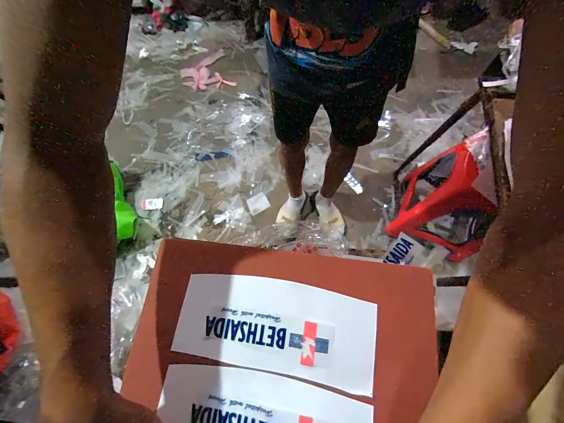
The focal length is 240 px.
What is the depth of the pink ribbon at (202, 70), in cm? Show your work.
Edge pixels: (180, 73), (225, 55)
Physical size ≈ 30.5 cm
Size in pixels = √((225 - 180)² + (73 - 55)²) = 48 px
Distance = focal length · physical size / size in pixels = 240 · 30.5 / 48 = 152.5 cm
